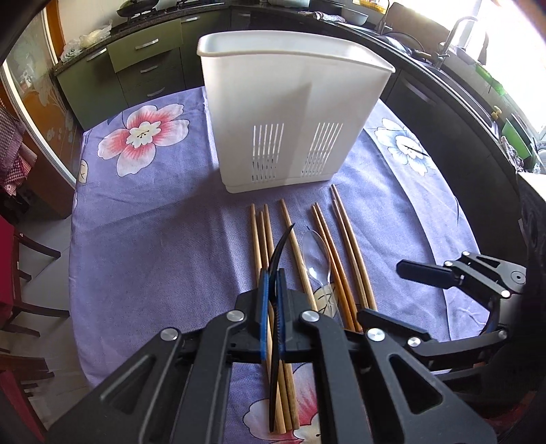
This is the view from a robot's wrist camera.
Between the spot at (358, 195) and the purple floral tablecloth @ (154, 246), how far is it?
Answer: 9.8 inches
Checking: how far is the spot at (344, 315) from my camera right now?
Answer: 7.3 inches
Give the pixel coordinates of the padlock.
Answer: No padlock in this image
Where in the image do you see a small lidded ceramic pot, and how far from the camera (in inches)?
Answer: Not in view
